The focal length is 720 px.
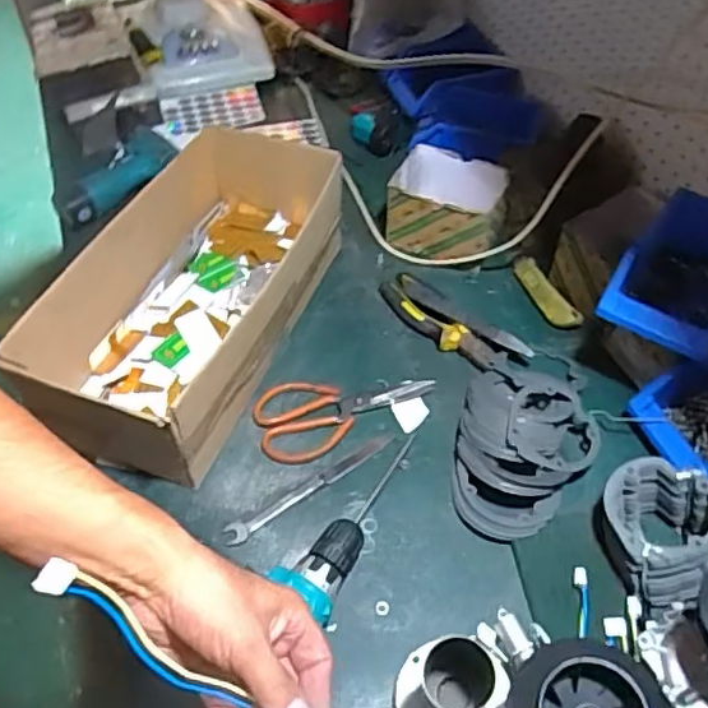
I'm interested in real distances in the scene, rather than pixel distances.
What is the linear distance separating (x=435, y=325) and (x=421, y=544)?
277mm

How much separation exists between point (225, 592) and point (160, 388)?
1.346 feet

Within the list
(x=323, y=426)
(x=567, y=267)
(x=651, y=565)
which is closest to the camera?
(x=651, y=565)

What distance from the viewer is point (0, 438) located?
1.278 ft

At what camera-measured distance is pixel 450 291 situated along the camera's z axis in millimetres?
926

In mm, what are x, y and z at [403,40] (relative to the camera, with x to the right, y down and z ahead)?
(85, -536, 1222)

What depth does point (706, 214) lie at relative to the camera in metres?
0.805

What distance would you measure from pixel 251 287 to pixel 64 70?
1.747ft

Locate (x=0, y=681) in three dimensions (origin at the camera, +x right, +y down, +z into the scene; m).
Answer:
(-0.646, 0.599, 1.307)

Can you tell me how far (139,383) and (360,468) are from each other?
26.6 cm

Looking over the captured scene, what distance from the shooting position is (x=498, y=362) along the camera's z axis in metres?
0.846

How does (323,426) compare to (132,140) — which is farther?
(132,140)

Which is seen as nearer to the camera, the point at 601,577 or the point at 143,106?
the point at 601,577

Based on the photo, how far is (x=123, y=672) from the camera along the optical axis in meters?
1.313

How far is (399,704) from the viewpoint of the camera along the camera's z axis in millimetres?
596

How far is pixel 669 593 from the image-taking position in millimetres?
648

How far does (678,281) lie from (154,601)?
2.125ft

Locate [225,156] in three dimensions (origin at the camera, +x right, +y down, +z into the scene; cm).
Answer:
(-17.3, -26.6, 96.2)

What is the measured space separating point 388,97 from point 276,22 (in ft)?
0.797

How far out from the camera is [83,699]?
1.290 meters

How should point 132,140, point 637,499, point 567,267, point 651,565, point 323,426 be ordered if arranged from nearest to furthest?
point 651,565, point 637,499, point 323,426, point 567,267, point 132,140

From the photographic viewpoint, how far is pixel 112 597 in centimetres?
41.9

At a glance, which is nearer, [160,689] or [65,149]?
[65,149]
